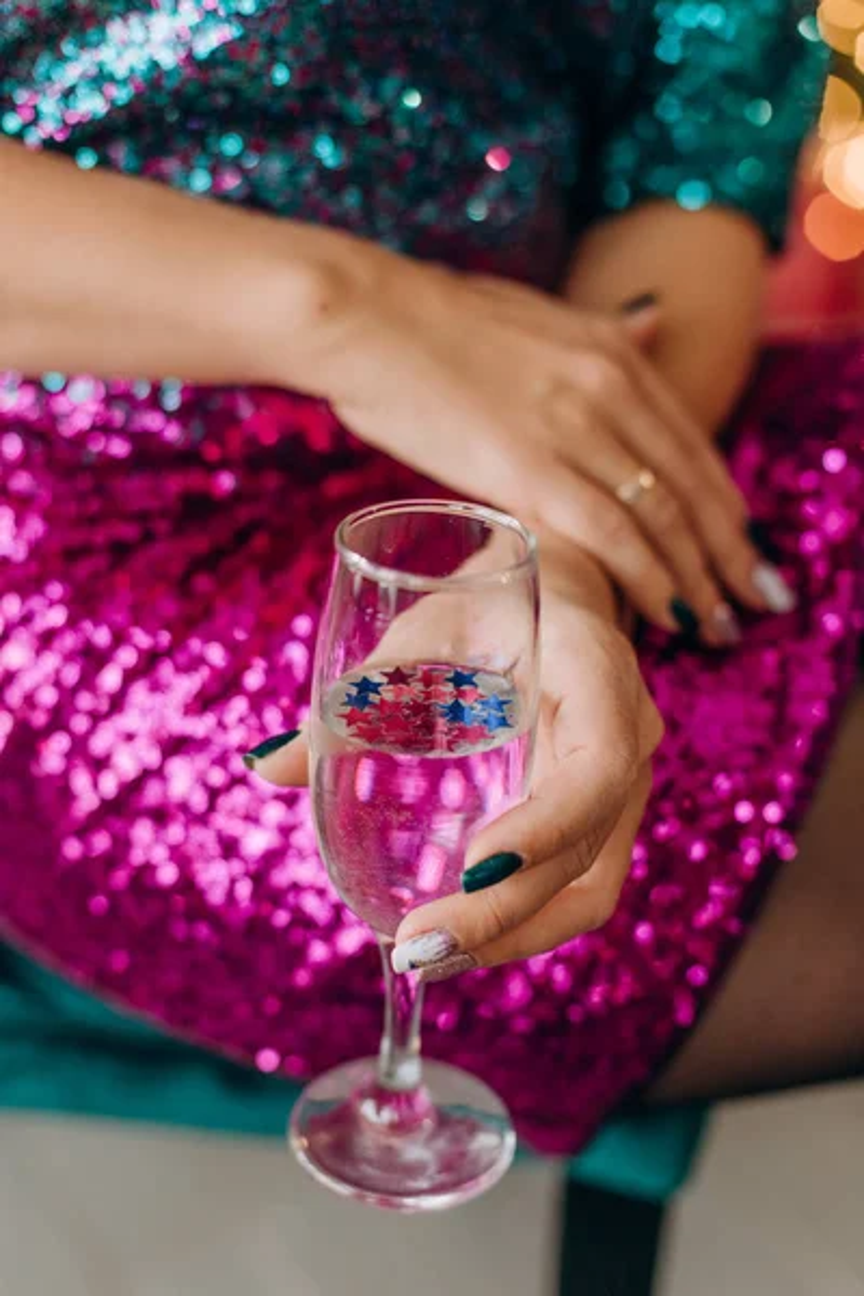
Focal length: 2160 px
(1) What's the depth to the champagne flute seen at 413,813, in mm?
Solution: Estimated at 583 mm.
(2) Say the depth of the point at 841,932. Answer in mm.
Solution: Around 758 mm.
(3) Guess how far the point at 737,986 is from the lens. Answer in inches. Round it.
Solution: About 29 in from the camera.
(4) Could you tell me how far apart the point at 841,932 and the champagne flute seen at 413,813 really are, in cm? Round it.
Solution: roughly 24 cm
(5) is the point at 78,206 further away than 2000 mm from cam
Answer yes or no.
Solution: no
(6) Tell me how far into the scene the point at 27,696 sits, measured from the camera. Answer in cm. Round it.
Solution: Depth: 75 cm.
